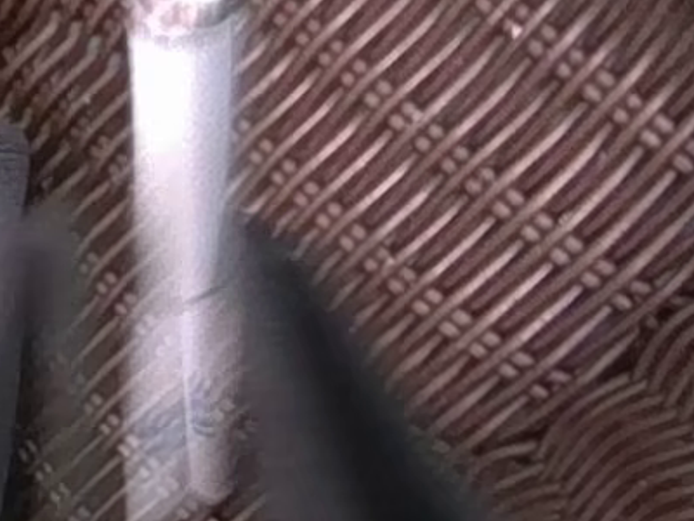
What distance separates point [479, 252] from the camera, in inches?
7.9 in
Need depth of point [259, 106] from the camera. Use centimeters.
21.2 cm
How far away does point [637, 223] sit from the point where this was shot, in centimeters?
19.3 cm
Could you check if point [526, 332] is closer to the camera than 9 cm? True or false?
false
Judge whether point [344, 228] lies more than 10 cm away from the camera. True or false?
true
